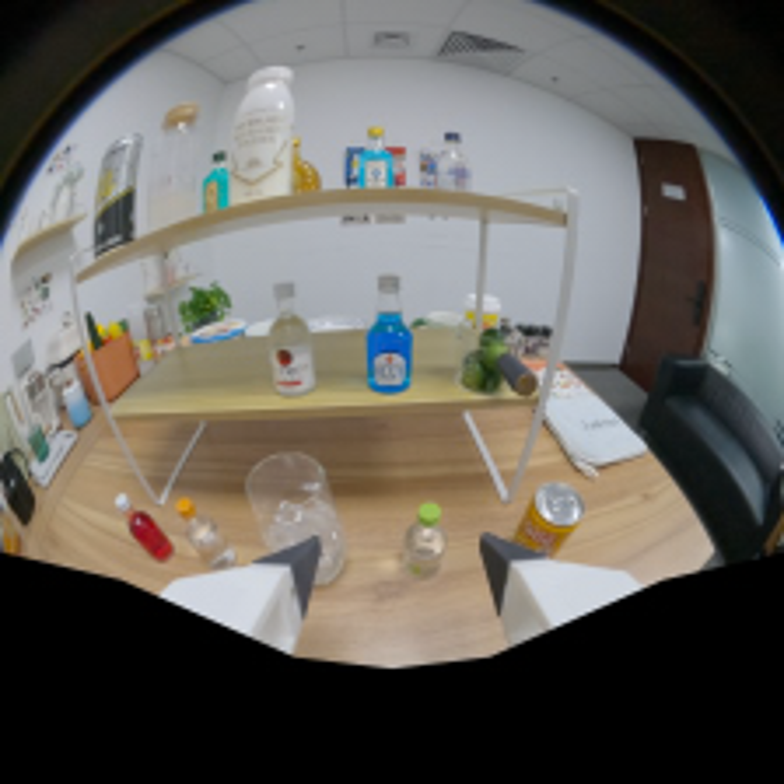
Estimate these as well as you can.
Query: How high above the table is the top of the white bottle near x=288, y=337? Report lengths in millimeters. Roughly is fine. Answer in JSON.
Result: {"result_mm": 249}
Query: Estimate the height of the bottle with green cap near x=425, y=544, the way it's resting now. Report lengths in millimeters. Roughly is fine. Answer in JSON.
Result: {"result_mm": 97}
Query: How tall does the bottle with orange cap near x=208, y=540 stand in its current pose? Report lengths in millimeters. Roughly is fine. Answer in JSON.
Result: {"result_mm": 97}
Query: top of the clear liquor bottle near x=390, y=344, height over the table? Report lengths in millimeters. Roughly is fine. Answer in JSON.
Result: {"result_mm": 252}
